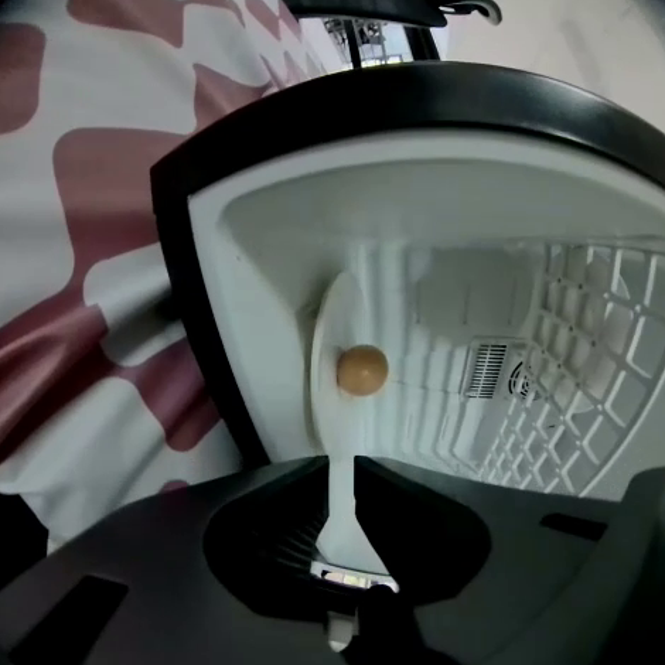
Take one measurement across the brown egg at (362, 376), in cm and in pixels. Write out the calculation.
Actual span ~ 3.7 cm
Edges: (362, 345), (362, 396)
Apparent span = 396 - 345 = 51 px
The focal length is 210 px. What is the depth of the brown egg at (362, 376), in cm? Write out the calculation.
Depth = focal length * actual span / apparent span = 210 * 3.7 / 51 = 15.2 cm
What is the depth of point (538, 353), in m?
0.176
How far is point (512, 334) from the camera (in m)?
0.230
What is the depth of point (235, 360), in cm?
8.4
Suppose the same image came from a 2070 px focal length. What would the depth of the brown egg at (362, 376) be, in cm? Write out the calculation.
Depth = focal length * actual span / apparent span = 2070 * 3.7 / 51 = 150.2 cm
